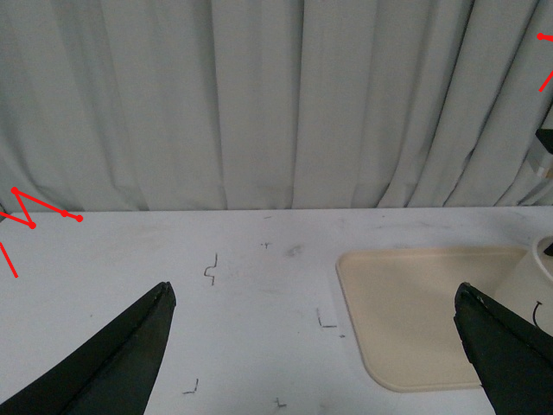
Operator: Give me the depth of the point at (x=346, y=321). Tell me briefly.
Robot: Estimated at 410 millimeters.
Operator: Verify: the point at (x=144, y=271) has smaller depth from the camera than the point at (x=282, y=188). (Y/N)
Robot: Y
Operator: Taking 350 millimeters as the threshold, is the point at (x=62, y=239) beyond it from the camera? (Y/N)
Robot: Y
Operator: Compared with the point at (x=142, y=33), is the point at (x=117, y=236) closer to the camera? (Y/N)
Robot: N
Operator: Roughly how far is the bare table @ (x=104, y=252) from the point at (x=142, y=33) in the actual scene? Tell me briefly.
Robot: Somewhere around 319 millimeters.
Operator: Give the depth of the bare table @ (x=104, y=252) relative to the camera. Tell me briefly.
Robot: 530 millimeters, roughly.
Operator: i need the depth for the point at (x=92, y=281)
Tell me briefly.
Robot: Looks like 473 millimeters.
